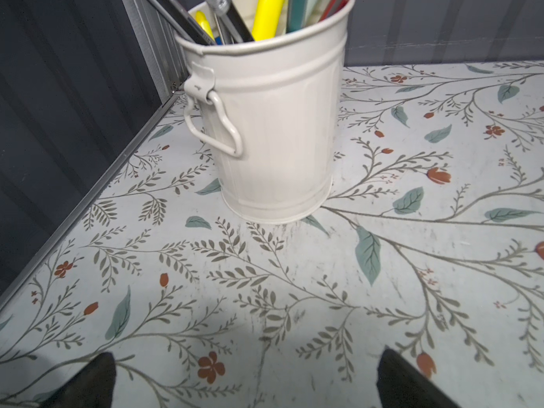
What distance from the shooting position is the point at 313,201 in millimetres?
191

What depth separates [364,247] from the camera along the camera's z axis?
17.7 centimetres

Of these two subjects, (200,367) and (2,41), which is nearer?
(200,367)

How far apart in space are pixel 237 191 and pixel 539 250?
18.0cm

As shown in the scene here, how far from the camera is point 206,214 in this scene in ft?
0.67

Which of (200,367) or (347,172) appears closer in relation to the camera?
(200,367)

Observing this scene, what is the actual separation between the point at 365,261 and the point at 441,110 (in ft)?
0.57

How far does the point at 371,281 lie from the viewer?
0.16 meters

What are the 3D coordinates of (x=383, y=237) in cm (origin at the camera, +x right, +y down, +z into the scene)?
(7.1, 2.1, 18.0)

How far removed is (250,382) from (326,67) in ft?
0.49

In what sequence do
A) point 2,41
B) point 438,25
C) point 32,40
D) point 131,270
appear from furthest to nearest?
point 438,25, point 32,40, point 2,41, point 131,270

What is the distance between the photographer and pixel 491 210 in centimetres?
18.9

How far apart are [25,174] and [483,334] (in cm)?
37.2

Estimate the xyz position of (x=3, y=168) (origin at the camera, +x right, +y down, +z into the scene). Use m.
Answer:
(-0.249, -0.031, 0.221)

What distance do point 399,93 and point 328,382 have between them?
0.27 m

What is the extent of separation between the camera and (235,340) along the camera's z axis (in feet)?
0.47

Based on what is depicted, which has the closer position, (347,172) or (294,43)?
(294,43)

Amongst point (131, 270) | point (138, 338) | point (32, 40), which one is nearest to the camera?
point (138, 338)

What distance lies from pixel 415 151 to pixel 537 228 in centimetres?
8.7

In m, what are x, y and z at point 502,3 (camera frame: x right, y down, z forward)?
(0.243, -0.200, 0.320)

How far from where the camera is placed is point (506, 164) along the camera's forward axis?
0.21 metres

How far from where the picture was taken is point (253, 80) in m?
0.12

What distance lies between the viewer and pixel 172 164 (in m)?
0.25
